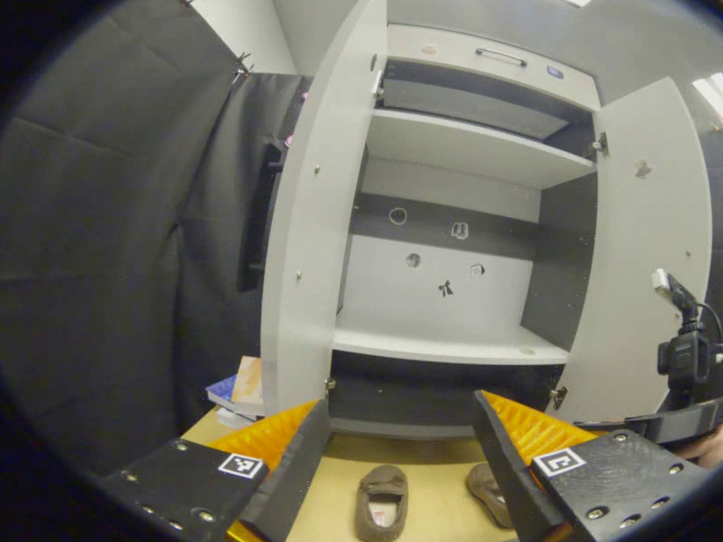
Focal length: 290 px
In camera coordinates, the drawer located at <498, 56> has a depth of 45.5 cm.
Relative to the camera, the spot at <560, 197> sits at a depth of 60.4 cm.
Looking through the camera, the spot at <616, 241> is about 37.8 cm away.
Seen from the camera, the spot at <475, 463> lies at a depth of 46.5 cm.
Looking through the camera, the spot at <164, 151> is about 68.3 cm away.
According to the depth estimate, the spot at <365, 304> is 75.2 cm from the camera.
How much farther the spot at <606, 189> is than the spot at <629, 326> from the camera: 10.7 cm.
